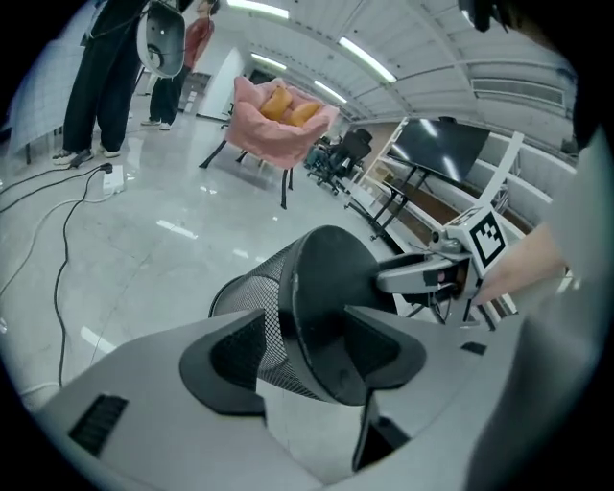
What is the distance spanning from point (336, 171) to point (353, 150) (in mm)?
443

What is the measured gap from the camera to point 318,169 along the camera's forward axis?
3.632 meters

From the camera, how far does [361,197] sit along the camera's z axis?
3.399m

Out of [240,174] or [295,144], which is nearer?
[295,144]

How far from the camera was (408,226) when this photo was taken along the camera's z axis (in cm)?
208.8

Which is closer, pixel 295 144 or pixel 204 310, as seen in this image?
pixel 204 310

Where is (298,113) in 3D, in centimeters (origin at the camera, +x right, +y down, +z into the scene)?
(-4.6, -91.6, 84.4)

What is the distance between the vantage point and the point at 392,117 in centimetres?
318.4

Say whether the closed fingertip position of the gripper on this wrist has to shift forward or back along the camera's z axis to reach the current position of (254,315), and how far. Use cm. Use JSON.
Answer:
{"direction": "back", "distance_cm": 3.7}

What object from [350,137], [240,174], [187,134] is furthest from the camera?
[350,137]

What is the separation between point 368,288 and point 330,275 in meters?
0.061

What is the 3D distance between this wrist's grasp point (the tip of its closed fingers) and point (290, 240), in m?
0.591

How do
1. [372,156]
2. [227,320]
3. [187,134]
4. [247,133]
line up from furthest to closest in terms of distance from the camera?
[372,156], [187,134], [247,133], [227,320]

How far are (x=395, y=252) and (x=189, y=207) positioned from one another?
82.30 inches

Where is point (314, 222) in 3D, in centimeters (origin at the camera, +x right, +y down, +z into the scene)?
(6.3, -13.2, 102.6)

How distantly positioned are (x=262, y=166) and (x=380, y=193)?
8.466 ft

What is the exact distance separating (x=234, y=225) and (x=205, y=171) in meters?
0.558

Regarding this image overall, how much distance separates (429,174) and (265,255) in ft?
6.425

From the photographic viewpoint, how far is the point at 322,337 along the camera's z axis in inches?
3.17

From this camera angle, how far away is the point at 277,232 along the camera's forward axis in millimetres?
687

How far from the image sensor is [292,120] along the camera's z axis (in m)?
0.837

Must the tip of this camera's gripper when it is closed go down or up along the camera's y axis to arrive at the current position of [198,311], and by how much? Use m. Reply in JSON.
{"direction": "down", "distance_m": 0.112}

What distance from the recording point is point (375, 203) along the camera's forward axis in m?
2.912

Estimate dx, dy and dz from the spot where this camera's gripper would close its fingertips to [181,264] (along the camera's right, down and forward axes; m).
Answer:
(-0.347, 0.012, 0.214)

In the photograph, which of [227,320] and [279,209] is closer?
[227,320]

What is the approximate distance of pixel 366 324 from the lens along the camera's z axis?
0.065m

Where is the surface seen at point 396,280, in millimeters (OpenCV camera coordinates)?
(105, 46, 147)
